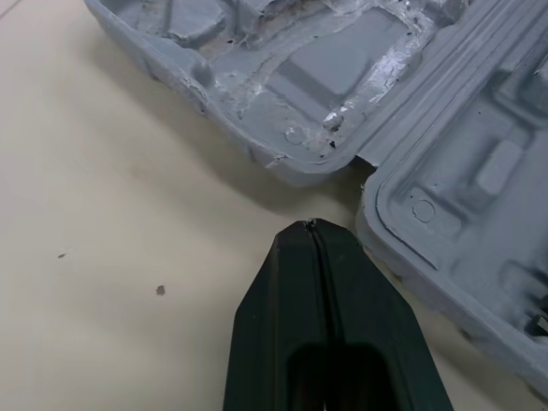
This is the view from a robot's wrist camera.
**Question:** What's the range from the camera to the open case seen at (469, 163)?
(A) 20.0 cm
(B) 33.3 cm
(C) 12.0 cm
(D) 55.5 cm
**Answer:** (C)

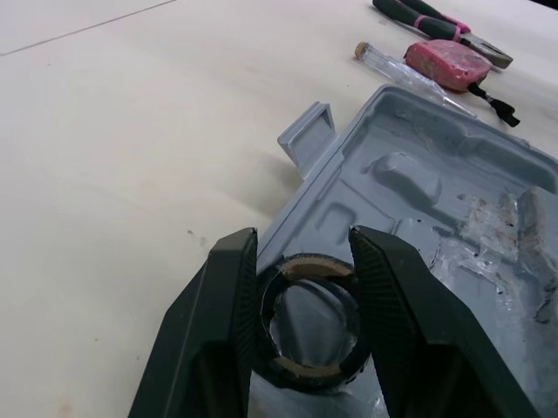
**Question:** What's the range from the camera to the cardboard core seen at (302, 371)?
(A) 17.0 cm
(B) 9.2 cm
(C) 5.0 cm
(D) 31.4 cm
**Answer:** (B)

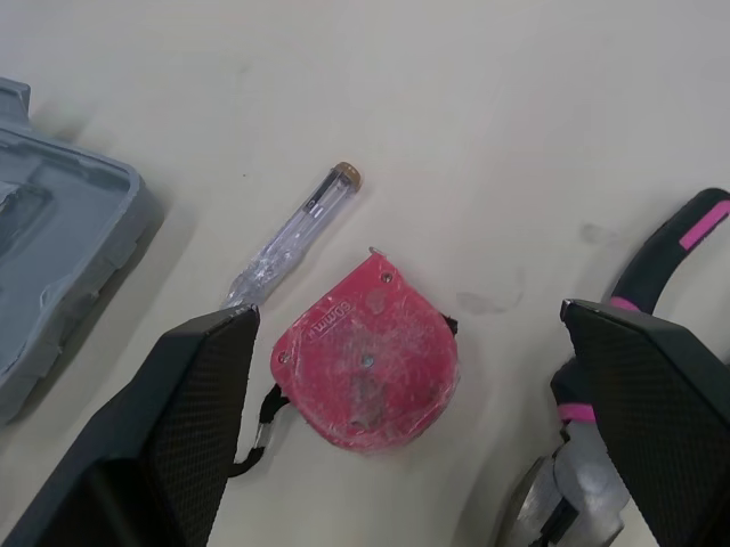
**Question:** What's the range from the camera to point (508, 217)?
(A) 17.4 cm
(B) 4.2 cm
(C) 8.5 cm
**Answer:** (A)

